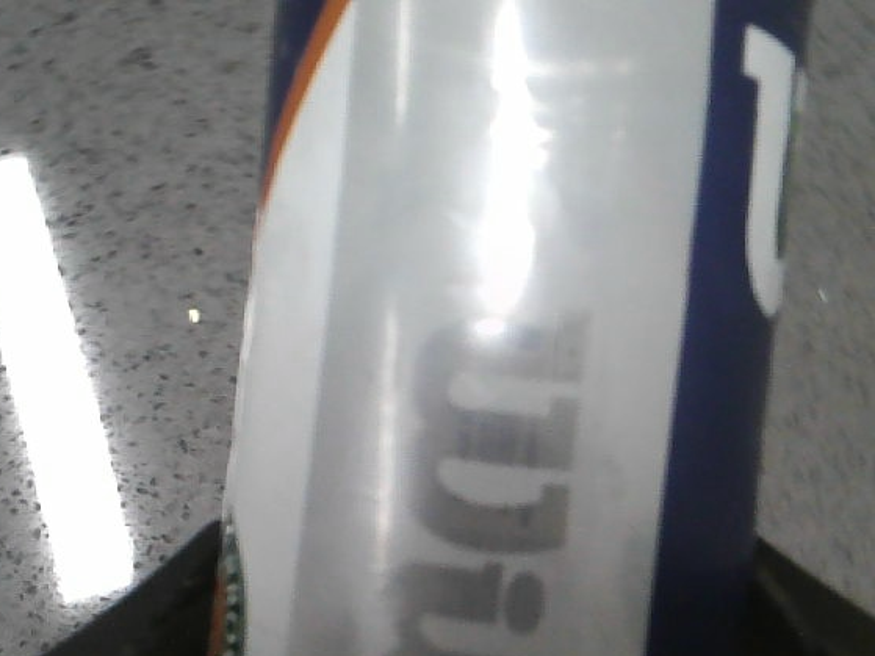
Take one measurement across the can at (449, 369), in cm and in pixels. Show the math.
Physical span: about 6.1 cm
Edges: (243, 350), (763, 400)
Apparent span = sqrt((763 - 243)^2 + (400 - 350)^2) = 522 px
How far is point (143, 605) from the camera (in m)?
0.088
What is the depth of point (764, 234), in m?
0.085
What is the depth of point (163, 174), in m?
0.233
